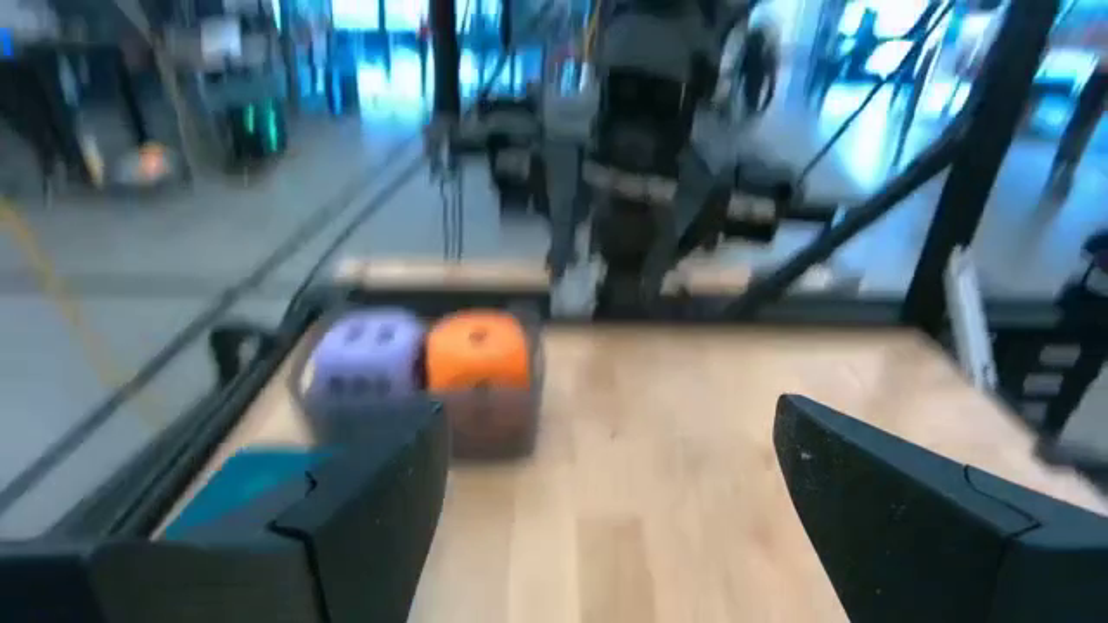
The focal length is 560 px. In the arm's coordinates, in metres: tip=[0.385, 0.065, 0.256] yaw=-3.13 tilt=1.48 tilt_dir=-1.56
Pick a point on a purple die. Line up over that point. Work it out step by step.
Purple die: at (362, 353)
Going straight down, the gripper lands: below the picture
Gap right in the picture ≈ -0.167 m
Gap up in the picture ≈ 0.301 m
Picture right, in the arm's axes = (cos(yaw), sin(yaw)) = (cos(-3.13), sin(-3.13)) = (-1.000, -0.012)
Picture up, in the arm's axes = (-sin(yaw), cos(yaw)) = (0.012, -1.000)
Move = gap right · picture right + gap up · picture up = -0.167 · (-1.000, -0.012) + 0.301 · (0.012, -1.000) = (0.171, -0.299) m
New position = tip + move = (0.385, 0.065) + (0.171, -0.299) = (0.556, -0.234) m
Distance to move = √(0.171² + (-0.299)²) = 0.344 m
Lined up before the move (within 0.02 m)? 0.344 ≥ 0.02, so no
